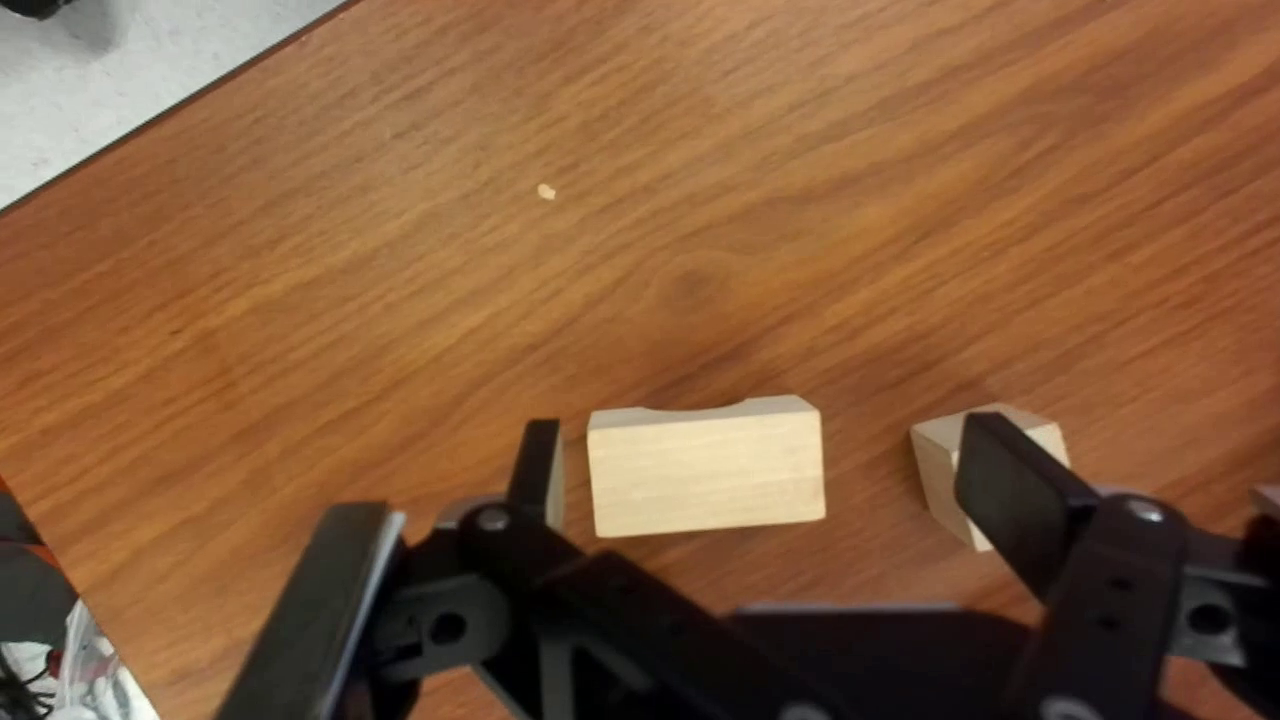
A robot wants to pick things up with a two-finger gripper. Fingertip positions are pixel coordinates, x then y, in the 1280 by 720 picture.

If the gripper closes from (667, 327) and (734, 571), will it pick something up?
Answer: Yes

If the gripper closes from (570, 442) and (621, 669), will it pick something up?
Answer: No

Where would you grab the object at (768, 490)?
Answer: [[691, 365], [706, 535]]

